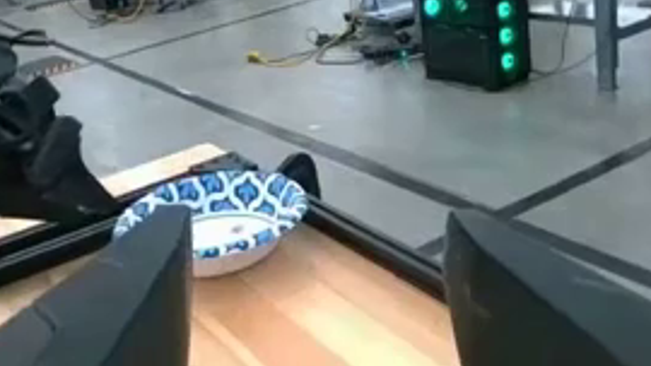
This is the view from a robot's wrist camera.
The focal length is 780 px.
* **the spot at (155,201) depth value (m):** 0.82
* **lens-to-spot at (442,220) distance (m):** 2.68
* **the spot at (423,87) depth from viewpoint (m):** 3.95
* **closer to viewer the spot at (587,343) vs the spot at (546,75):** spot at (587,343)
* **estimated depth of the spot at (312,92) (m):** 4.11
* **the spot at (442,42) distance from viewpoint (m):** 3.94
